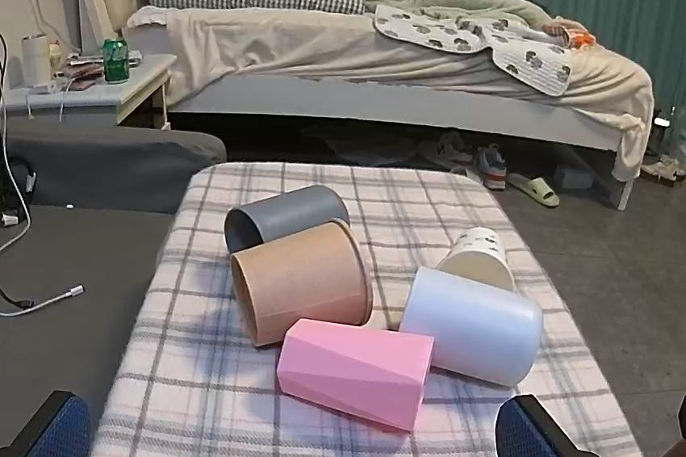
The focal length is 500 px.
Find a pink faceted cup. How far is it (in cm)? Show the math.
Location: (355, 372)
Endpoints: (343, 414), (362, 326)
Span in pixels = √((362 - 343)² + (414 - 326)²) = 90 px
True span ≈ 5.9 cm
Distance from the camera = focal length · true span / span in pixels = 500 · 5.9 / 90 = 32.8 cm
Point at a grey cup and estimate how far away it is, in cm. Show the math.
Location: (286, 218)
Endpoints: (224, 231), (343, 202)
Span in pixels = √((343 - 224)² + (231 - 202)²) = 122 px
True span ≈ 11.4 cm
Distance from the camera = focal length · true span / span in pixels = 500 · 11.4 / 122 = 46.7 cm
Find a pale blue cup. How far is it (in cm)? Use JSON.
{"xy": [470, 324], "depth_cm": 33.1}
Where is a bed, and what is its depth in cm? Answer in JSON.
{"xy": [391, 59], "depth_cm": 152.3}
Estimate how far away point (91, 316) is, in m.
0.695
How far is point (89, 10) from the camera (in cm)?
141.5
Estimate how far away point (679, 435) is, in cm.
84.2
